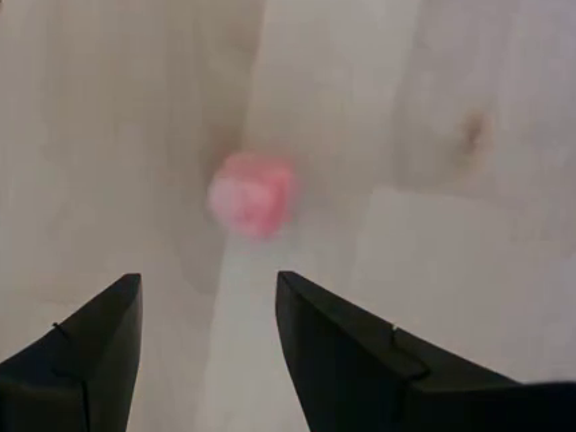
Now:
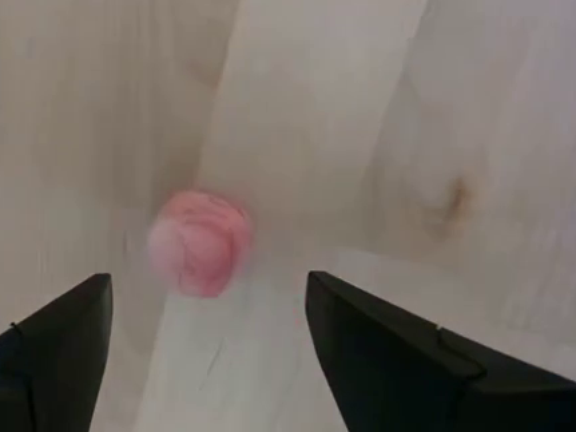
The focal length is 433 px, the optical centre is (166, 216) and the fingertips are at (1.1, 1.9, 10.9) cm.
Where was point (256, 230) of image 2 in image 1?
[299, 177]
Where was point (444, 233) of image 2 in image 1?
[464, 164]
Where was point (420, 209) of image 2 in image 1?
[441, 145]
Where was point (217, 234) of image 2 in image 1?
[265, 188]
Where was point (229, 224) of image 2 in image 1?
[275, 178]
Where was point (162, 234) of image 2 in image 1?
[218, 192]
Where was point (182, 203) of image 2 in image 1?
[234, 165]
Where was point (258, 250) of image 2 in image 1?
[303, 194]
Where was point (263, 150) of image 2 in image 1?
[299, 109]
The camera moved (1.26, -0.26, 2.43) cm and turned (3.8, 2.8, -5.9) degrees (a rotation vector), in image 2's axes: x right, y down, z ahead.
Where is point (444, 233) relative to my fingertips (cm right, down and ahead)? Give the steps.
In image 1: (464, 164)
Lens distortion: small
With the camera's turn undone = (464, 164) rotated by (-3.8, -2.8, 5.9) degrees = (435, 223)
Disparity in y = 223 − 233 = -10 px
Pixels from centre = 223 − 216 = 7 px
Depth = (focal length × move down − pixels from centre × move ahead) ÷ disparity = (433 × (-0.26) − 7 × 2.43) ÷ (-10) = (-112.58 − 17.01) ÷ (-10) = -129.59 ÷ (-10) = 13.0 cm
Right of the camera = (x − centre x) × depth ÷ focal length = (444 − 166) × 13.0 ÷ 433 = 8.3 cm
Down from the camera = (y − centre y) × depth ÷ focal length = (233 − 216) × 13.0 ÷ 433 = 0.5 cm
Offset = (right, down, depth) − fingertips = (8.3, 0.5, 13.0) − (1.1, 1.9, 10.9) = (7.2, -1.4, 2.1) cm
Between the fingers? no
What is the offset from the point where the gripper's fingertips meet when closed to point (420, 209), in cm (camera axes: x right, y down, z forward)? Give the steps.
In image 1: (441, 145)
Lens distortion: small
With the camera's turn undone = (441, 145) rotated by (-3.8, -2.8, 5.9) degrees = (415, 202)
Disparity in y = 202 − 209 = -7 px, too small to triangulate
Depth ≈ 12.4 cm
Right of the camera = (x − centre x) × depth ÷ focal length = (420 − 166) × 12.4 ÷ 433 = 7.3 cm
Down from the camera = (y − centre y) × depth ÷ focal length = (209 − 216) × 12.4 ÷ 433 = -0.2 cm
Offset = (right, down, depth) − fingertips = (7.3, -0.2, 12.4) − (1.1, 1.9, 10.9) = (6.2, -2.1, 1.5) cm
Between the fingers? no
